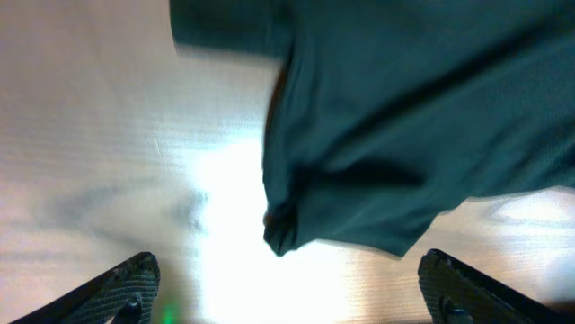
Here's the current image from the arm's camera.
end effector tip to the black garment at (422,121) distance: 20.2 centimeters.
